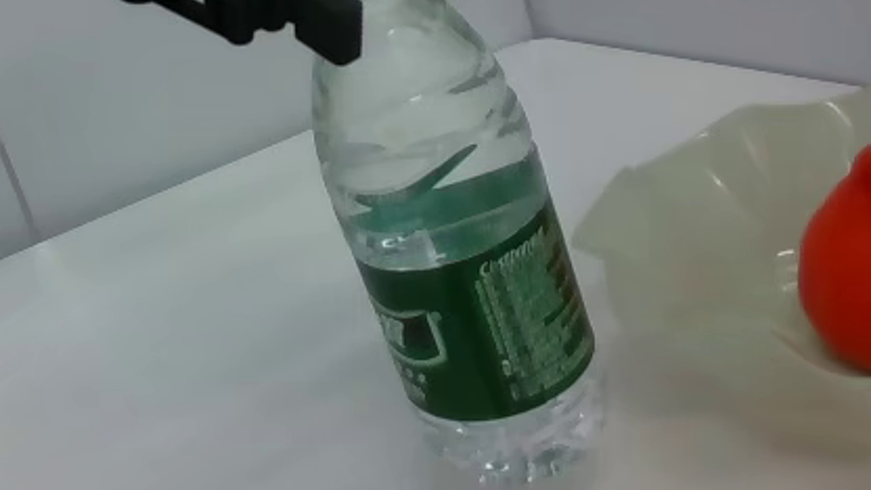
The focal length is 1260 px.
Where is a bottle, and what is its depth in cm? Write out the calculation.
Position in the image: (428, 156)
Endpoints: (340, 220), (536, 155)
Span in pixels = sqrt((536 - 340)^2 + (220 - 155)^2) = 206 px
Actual span ≈ 6.1 cm
Distance = focal length * actual span / span in pixels = 1260 * 6.1 / 206 = 37.3 cm
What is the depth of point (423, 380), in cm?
38.6
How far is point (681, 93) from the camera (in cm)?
75.1
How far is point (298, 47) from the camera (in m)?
0.909
